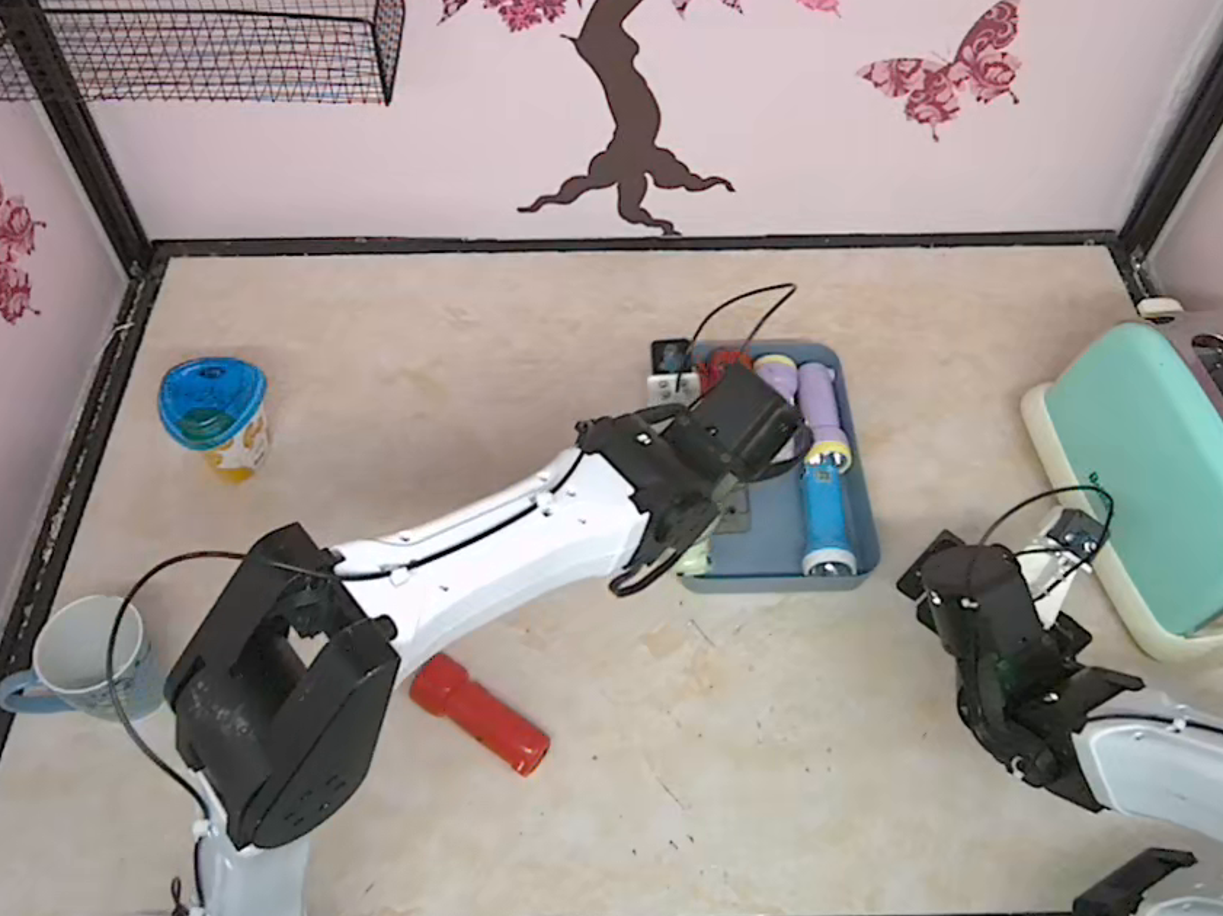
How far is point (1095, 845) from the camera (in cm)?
82.4
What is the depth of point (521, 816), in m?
0.835
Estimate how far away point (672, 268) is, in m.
1.231
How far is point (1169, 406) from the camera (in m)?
0.858
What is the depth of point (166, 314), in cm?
119.3
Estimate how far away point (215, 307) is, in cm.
119.0
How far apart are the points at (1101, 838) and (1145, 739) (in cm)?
29.5
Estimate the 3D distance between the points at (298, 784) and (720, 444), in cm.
31.8
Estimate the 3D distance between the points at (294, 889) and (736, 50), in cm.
85.9
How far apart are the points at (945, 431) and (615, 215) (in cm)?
44.8
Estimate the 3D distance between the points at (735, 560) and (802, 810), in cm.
21.1
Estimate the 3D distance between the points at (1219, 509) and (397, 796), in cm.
68.1
